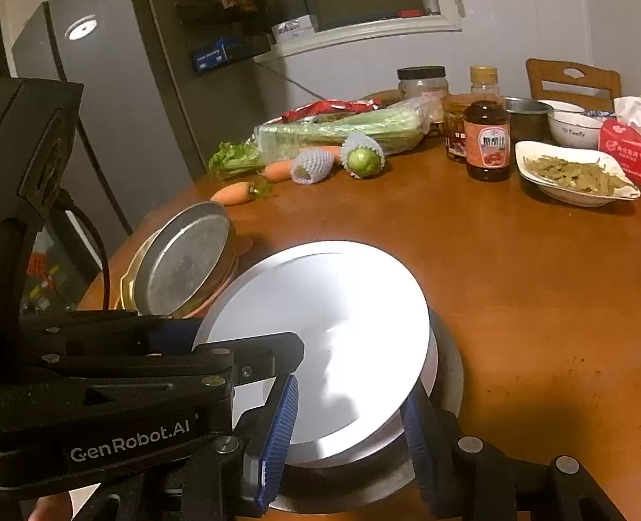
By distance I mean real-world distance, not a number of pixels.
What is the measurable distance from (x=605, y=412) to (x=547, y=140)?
1.667 feet

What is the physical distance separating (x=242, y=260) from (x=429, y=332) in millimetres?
281

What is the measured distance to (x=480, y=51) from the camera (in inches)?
41.57

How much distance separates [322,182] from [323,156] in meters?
0.041

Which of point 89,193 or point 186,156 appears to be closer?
point 186,156

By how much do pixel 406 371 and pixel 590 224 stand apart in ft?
1.032

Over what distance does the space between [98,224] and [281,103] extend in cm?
102.5

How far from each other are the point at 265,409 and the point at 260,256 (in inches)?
10.79

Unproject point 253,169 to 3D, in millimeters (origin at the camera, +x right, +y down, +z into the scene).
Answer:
(-132, -179, 622)

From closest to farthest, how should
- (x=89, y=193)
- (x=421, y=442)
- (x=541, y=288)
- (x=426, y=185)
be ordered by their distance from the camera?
(x=421, y=442), (x=541, y=288), (x=426, y=185), (x=89, y=193)

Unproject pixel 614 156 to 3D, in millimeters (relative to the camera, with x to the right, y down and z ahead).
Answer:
(413, -170, 313)

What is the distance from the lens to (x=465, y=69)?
44.47 inches

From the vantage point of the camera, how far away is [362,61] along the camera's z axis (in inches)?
48.60

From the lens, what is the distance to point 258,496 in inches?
2.39

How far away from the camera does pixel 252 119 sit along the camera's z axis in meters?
1.347

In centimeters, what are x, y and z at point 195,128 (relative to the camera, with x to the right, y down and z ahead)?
(-43.0, -45.4, 100.3)

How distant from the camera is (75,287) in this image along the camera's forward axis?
147.8cm

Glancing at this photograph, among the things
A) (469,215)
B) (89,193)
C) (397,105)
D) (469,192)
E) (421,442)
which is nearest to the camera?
(421,442)

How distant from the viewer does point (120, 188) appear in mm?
1117

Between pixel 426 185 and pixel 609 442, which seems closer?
pixel 609 442

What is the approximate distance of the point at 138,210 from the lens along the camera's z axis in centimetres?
116.2

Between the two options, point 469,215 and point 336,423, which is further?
point 469,215

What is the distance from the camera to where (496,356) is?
0.610 feet
